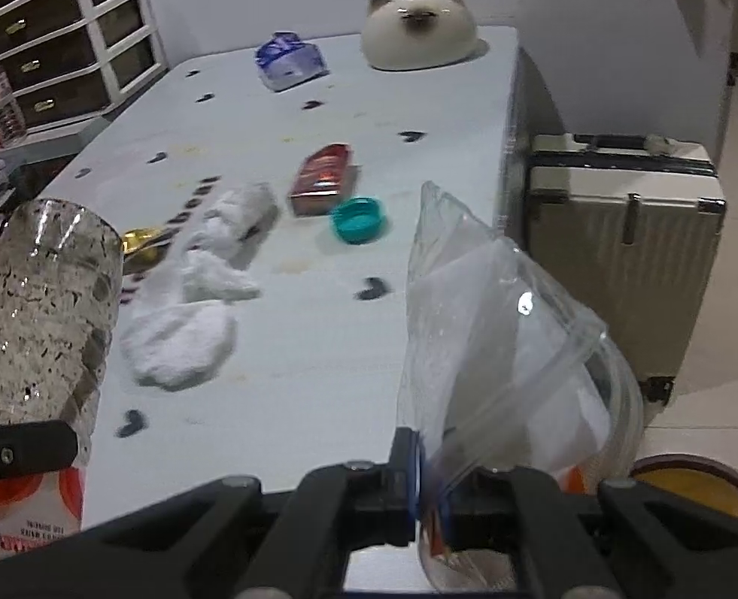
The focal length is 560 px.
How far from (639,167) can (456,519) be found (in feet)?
3.060

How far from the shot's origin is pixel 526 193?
88.3 cm

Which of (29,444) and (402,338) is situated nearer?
(29,444)

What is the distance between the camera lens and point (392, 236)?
1.663 feet

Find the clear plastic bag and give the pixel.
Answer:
(496,339)

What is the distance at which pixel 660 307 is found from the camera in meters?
0.951

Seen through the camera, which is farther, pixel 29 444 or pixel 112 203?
pixel 112 203

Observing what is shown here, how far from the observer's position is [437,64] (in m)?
0.781

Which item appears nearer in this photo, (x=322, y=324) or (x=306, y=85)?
(x=322, y=324)

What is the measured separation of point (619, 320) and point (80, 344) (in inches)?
39.29

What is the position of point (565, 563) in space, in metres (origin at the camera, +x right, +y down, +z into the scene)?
(0.024, 0.033, 0.061)

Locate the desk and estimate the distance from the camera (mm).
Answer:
(300,339), 438 mm

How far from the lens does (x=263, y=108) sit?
788 millimetres

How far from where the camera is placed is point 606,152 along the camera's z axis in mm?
911

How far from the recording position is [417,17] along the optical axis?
73.5cm

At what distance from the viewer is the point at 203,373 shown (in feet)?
1.419

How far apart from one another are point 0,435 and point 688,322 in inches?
42.94

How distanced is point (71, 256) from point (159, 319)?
24.8 centimetres

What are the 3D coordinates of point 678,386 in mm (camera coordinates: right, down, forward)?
(705, 202, 1135)
